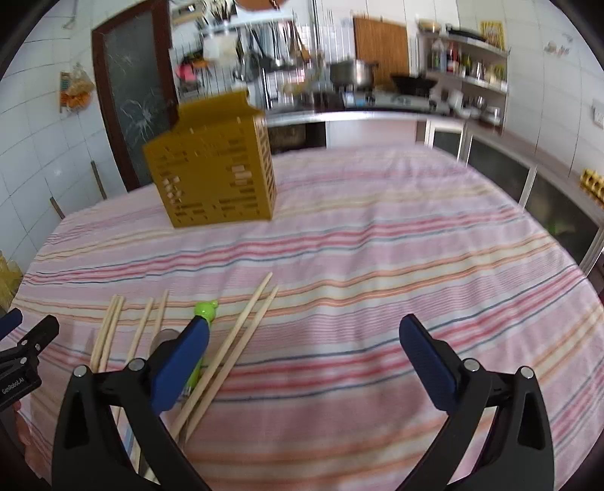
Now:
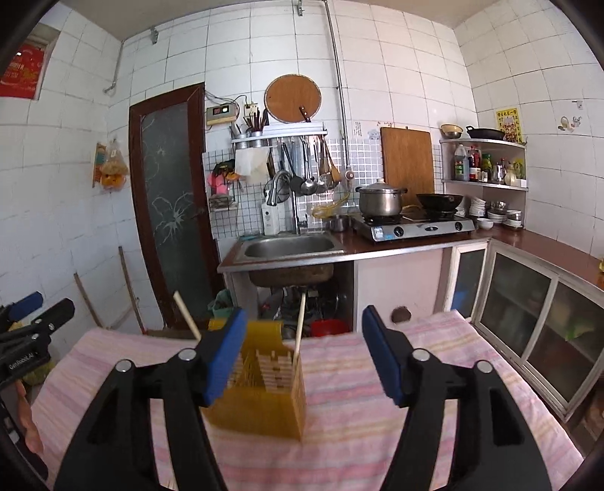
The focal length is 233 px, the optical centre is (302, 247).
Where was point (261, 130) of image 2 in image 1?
[228, 20]
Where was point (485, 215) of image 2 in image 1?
[463, 107]
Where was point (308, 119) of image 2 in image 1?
[276, 7]
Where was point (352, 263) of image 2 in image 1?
[323, 125]
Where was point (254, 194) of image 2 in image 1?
[223, 79]
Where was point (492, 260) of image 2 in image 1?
[469, 142]
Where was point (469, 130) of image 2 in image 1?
[448, 29]
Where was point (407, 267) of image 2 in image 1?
[380, 134]
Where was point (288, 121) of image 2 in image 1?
[256, 9]
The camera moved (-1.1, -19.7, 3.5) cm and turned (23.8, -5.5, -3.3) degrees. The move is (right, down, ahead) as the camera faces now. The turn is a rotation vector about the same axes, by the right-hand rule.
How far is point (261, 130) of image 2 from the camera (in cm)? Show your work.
In image 1: (228, 20)
Lens distortion: too large to triangulate
Estimated depth ≈ 130.0 cm
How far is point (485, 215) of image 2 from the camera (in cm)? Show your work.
In image 1: (463, 107)
Lens distortion: too large to triangulate
Estimated depth ≈ 146.9 cm
